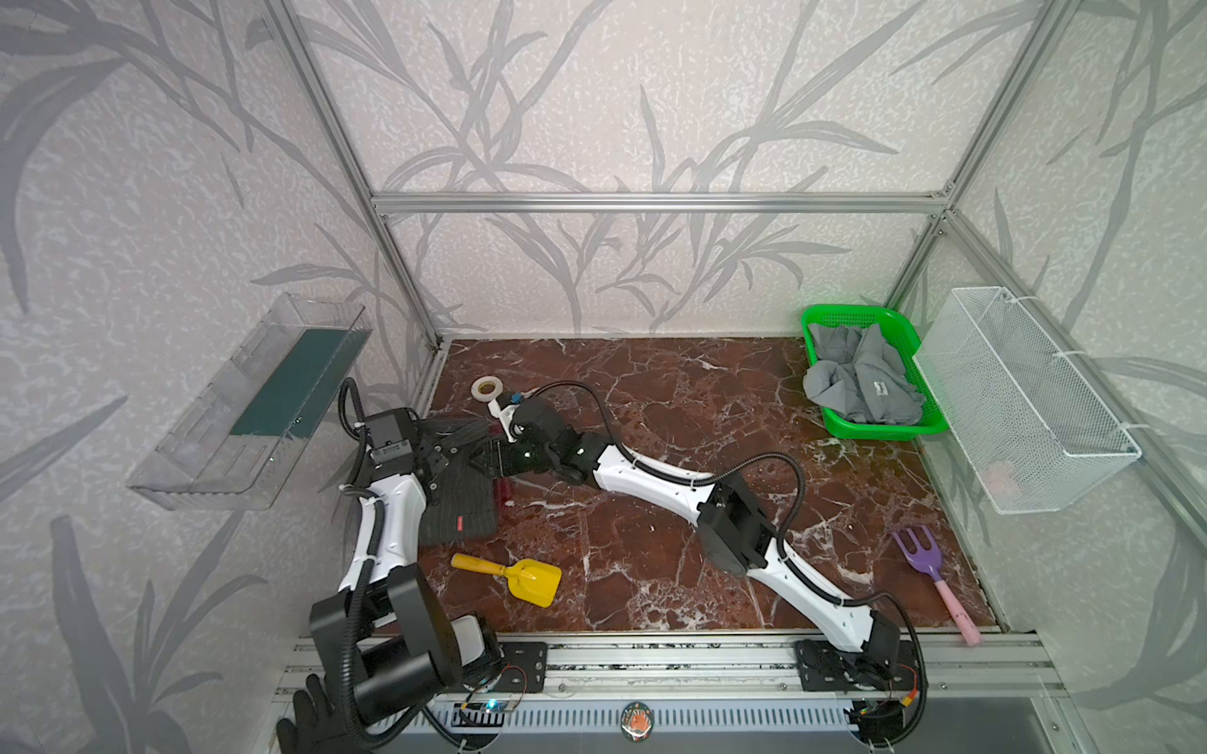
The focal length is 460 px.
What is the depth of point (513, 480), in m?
0.98
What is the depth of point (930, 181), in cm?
95.9
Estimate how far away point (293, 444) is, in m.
0.63
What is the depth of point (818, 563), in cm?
87.1
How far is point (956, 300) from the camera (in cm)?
79.7
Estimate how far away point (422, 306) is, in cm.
118.5
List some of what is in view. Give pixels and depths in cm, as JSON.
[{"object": "black glove", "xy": [315, 716], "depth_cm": 70.2}, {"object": "green plastic basket", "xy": [868, 381], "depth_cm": 104.8}]
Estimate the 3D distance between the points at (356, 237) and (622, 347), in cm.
64.4
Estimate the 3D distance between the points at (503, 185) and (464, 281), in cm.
28.6
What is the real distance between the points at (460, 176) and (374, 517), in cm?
72.4
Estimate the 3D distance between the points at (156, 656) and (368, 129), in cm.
86.6
